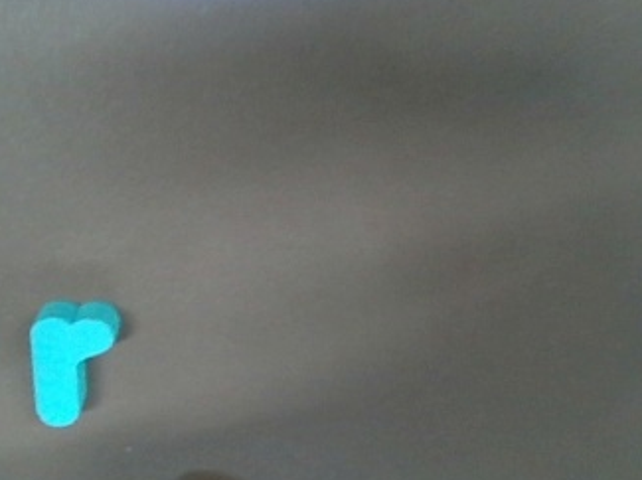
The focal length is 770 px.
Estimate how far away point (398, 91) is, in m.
0.147
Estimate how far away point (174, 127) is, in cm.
14.5
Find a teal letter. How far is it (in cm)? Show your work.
Position in the image: (70, 332)
Endpoints: (36, 411), (88, 302)
Apparent size = √((88 - 36)² + (411 - 302)²) = 121 px
True size ≈ 2.5 cm
Distance from the camera = focal length × true size / apparent size = 770 × 2.5 / 121 = 15.9 cm
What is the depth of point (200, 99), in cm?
14.3
